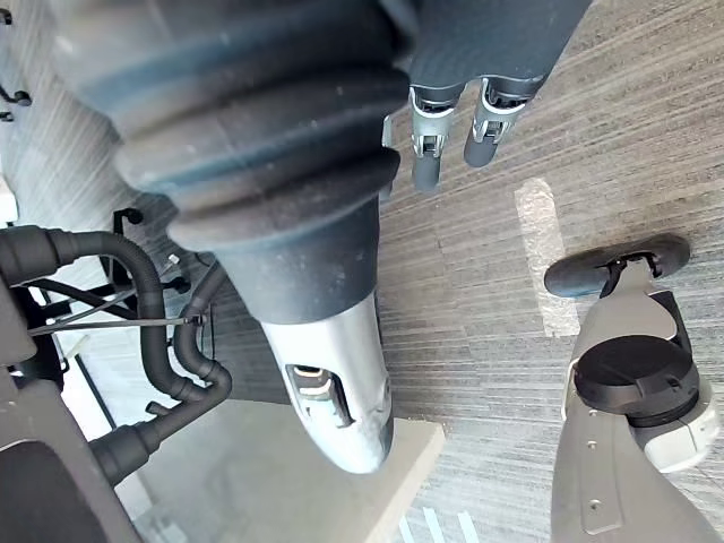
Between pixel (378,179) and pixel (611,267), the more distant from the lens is pixel (611,267).
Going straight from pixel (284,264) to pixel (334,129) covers 2.5 cm.
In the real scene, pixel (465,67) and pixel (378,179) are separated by 5.2 cm, point to point.
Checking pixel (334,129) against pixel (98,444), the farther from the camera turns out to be pixel (98,444).
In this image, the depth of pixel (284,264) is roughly 6.3 cm.
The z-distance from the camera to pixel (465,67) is 9.1 cm.
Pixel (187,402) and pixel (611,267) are 88.2 cm apart.
